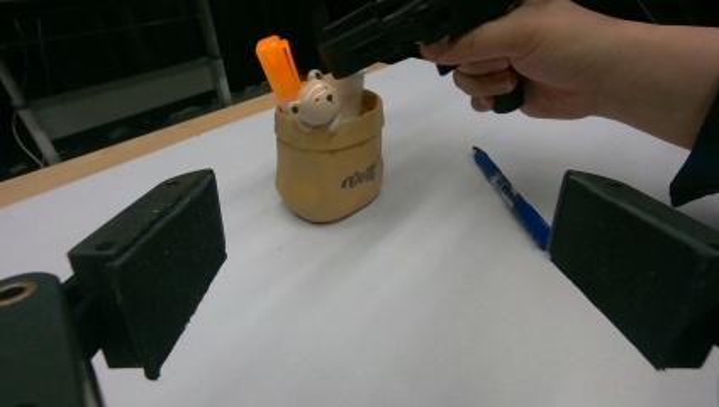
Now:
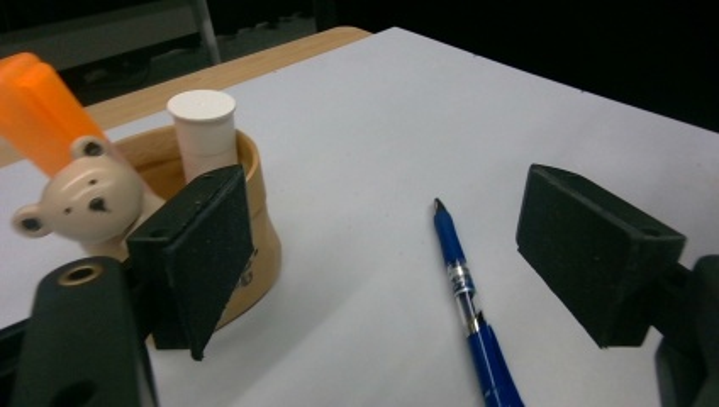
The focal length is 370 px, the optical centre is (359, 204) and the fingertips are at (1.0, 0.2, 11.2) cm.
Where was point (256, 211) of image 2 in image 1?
[371, 136]
